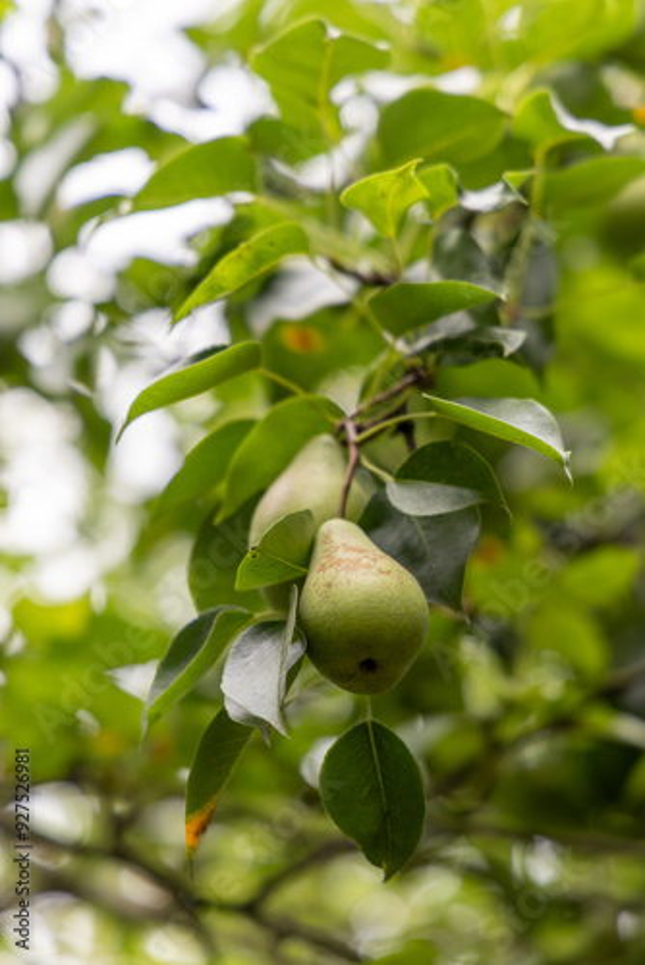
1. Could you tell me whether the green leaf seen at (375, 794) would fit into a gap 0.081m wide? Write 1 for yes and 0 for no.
1
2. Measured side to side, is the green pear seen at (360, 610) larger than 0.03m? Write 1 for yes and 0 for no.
1
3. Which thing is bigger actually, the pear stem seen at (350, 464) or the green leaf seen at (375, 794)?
The green leaf
